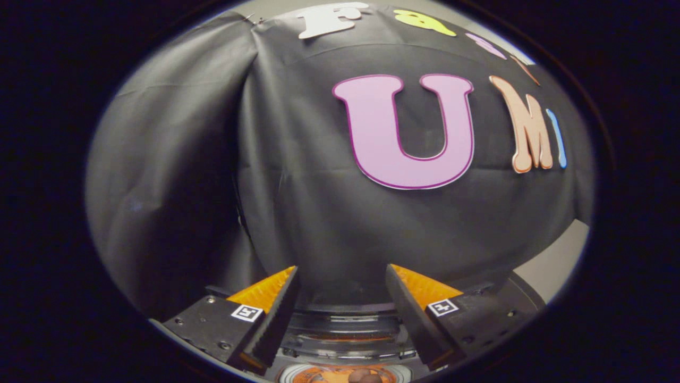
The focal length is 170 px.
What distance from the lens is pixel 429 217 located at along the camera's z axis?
36.0 cm

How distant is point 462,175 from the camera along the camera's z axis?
0.322 metres

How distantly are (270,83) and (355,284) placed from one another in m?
0.621

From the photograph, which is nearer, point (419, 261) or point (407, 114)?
point (407, 114)

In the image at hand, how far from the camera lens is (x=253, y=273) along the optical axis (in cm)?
32.0

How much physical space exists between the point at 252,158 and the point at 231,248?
8.96 inches

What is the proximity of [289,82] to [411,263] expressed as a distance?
0.596 metres

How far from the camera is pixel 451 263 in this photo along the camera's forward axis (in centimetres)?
37.1

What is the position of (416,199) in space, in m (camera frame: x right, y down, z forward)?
(0.155, 0.002, 0.357)

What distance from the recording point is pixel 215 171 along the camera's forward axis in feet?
0.849

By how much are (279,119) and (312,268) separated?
0.426 m

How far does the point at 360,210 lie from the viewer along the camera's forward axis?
1.253 ft

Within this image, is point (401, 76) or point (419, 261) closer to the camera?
point (401, 76)

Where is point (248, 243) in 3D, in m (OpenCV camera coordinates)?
(-0.222, 0.120, 0.346)

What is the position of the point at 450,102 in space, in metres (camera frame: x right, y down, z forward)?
(0.235, -0.244, 0.275)

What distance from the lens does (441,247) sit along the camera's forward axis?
36.9 centimetres

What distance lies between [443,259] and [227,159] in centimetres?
56.8

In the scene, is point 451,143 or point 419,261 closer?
point 451,143

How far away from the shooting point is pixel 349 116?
13.19 inches

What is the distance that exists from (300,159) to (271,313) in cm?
34.9

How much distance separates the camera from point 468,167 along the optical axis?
31.3cm
